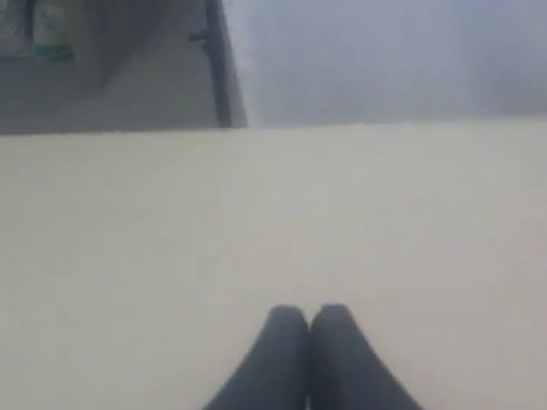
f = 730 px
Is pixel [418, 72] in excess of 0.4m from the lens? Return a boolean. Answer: true
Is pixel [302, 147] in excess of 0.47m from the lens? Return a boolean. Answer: true
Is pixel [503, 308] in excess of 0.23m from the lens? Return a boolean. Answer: true
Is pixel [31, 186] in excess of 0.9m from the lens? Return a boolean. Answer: false
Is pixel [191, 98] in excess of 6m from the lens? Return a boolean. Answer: false
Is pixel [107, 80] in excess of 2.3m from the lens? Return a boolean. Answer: true
